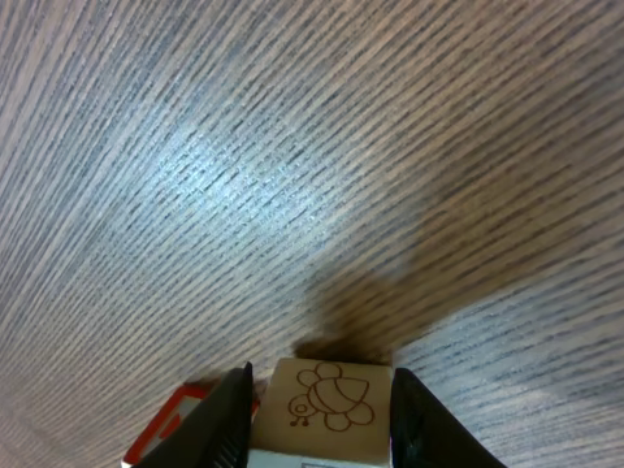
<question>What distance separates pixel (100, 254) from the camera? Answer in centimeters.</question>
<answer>13cm</answer>
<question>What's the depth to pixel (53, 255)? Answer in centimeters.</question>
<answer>13cm</answer>
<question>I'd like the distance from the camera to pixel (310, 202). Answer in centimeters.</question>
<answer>10cm</answer>
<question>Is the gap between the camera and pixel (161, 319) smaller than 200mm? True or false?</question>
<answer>True</answer>
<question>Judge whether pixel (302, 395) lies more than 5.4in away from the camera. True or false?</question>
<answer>False</answer>
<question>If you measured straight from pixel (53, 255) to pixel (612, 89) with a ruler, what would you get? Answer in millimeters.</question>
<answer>150mm</answer>
